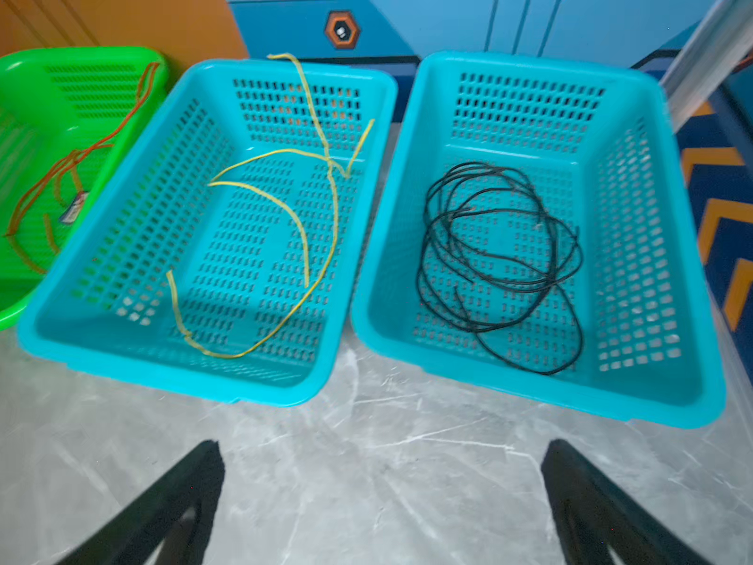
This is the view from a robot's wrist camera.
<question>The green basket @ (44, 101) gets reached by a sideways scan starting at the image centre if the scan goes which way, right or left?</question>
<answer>left</answer>
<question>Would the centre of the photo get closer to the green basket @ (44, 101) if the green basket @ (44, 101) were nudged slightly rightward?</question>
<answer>yes</answer>
